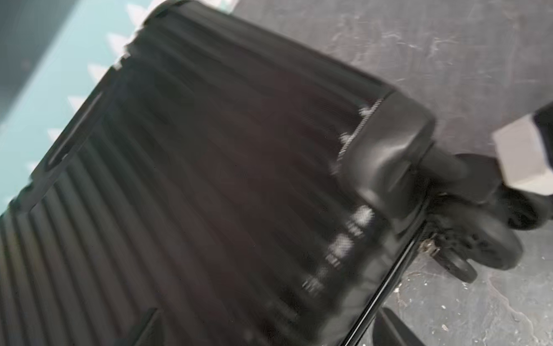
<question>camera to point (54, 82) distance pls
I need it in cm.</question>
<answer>Approximately 43.1 centimeters.</answer>
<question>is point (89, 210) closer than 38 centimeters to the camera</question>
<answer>Yes.</answer>
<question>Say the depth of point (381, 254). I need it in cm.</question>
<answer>Approximately 16.4 centimeters.</answer>
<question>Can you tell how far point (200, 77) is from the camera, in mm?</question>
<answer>Approximately 231 millimeters.</answer>
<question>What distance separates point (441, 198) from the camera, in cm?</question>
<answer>Approximately 17.3 centimeters.</answer>
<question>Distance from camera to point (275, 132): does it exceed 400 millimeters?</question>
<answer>No.</answer>
